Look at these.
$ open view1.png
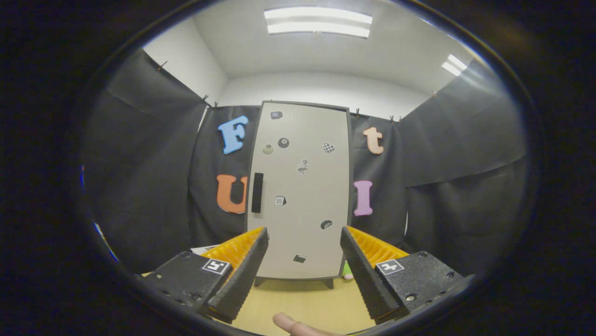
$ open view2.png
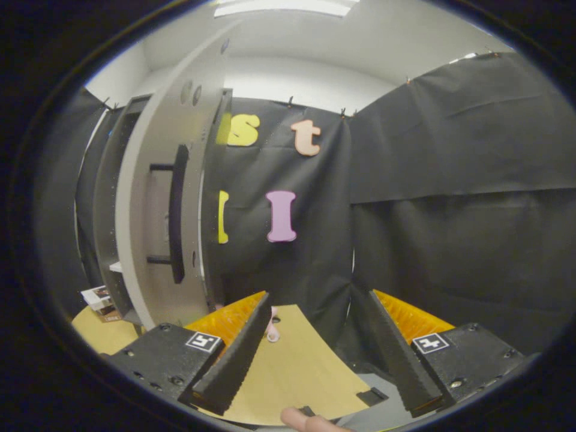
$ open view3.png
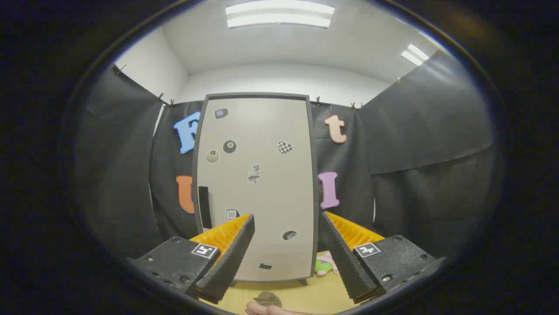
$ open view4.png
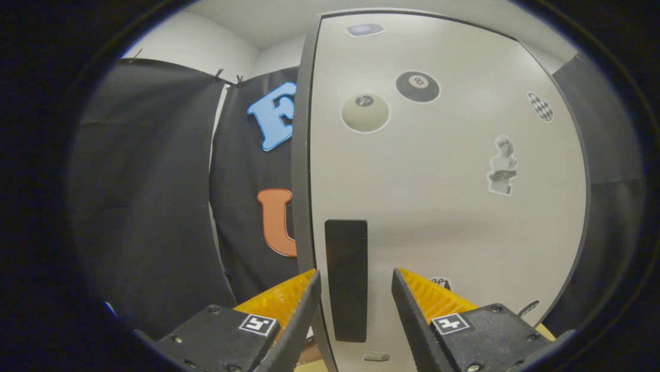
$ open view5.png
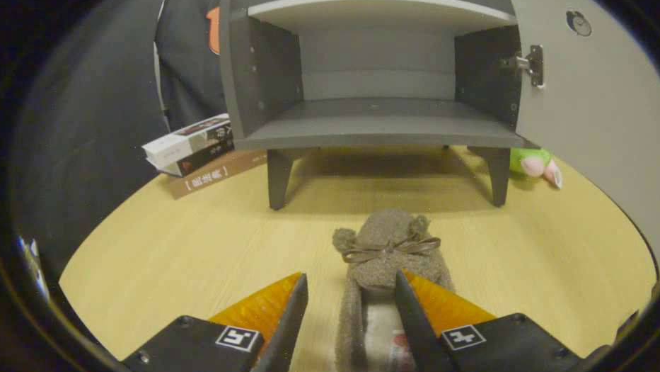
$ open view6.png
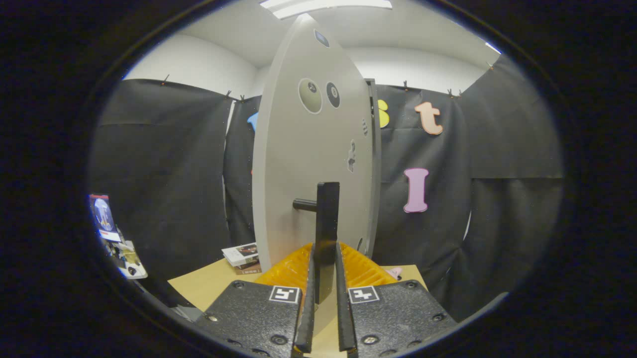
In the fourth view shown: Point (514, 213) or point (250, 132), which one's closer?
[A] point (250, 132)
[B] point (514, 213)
[B]
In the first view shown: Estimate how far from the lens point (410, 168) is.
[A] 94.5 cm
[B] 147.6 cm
[A]
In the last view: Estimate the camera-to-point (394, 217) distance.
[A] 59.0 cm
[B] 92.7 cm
[B]
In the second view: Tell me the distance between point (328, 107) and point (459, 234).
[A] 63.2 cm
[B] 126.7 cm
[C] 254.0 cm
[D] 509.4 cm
[B]
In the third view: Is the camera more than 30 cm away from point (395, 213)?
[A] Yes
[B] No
[A]
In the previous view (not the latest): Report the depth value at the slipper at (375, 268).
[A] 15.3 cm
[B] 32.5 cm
[A]
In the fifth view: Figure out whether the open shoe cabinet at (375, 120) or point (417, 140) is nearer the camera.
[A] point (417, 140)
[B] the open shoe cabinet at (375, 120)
[A]
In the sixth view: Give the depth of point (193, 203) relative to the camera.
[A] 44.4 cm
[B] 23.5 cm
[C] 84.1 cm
[C]
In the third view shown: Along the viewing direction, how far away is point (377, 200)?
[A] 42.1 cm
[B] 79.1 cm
[B]
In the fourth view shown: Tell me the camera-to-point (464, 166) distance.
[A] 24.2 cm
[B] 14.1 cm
[B]
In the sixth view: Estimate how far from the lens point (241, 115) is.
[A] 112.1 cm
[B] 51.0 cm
[A]
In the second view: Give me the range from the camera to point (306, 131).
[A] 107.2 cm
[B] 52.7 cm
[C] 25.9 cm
[A]
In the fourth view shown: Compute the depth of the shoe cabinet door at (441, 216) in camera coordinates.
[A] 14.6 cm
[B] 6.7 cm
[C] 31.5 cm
[A]
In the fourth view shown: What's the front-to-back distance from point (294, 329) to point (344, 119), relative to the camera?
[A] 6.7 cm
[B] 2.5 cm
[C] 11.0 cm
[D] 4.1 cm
[C]
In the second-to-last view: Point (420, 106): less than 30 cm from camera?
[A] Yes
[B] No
[B]
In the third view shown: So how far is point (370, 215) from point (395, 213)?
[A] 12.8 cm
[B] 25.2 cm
[B]
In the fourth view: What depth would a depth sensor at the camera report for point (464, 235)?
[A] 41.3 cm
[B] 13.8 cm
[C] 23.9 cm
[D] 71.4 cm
[B]
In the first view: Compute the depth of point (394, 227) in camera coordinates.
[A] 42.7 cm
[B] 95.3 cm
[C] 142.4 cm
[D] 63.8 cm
[B]
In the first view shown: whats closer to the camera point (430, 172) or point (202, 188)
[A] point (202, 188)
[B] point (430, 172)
[B]
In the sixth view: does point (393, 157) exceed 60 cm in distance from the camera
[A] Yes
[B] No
[A]
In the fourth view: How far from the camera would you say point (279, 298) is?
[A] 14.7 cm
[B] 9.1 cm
[B]
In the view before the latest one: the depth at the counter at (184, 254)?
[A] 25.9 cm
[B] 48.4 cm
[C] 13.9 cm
[A]
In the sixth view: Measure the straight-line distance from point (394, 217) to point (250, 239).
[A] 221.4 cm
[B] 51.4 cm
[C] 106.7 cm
[C]
